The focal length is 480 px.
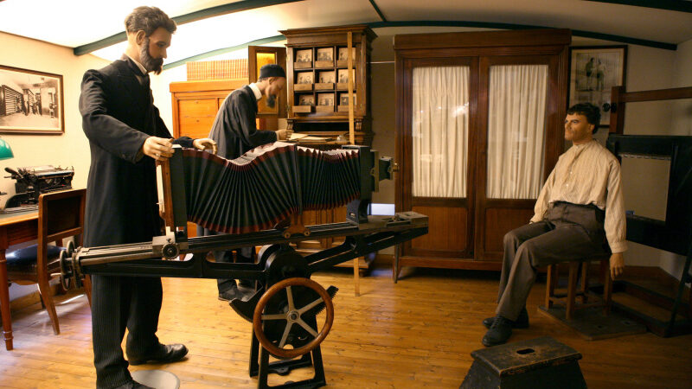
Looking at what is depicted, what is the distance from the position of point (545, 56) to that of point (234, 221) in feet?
10.6

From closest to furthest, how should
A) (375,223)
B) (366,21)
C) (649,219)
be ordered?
(375,223) < (649,219) < (366,21)

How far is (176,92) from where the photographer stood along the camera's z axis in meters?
5.13

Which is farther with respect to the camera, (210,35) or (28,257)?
(210,35)

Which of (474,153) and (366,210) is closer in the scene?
(366,210)

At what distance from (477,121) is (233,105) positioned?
6.93 ft

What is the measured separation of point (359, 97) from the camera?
4383 mm

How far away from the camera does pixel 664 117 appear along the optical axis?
445cm

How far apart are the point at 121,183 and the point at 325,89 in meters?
2.43

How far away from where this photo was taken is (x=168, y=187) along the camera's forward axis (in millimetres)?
1901

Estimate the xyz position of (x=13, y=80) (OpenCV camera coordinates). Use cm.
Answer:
(-284, -97, 405)

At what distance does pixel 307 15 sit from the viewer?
4.52m

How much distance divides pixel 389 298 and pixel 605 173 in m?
1.87

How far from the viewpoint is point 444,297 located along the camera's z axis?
3973mm

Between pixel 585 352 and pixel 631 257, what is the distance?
7.01 ft

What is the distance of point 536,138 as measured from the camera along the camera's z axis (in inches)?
165

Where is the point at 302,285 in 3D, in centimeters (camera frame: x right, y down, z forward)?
(-20, 43, 223)

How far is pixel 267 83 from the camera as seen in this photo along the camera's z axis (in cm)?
383

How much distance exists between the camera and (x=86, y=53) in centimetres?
467

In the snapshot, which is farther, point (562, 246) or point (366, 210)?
point (562, 246)

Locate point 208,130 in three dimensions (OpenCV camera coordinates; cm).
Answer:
(-148, -68, 511)

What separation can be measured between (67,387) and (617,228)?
3463mm

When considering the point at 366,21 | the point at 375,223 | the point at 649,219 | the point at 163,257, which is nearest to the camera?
the point at 163,257
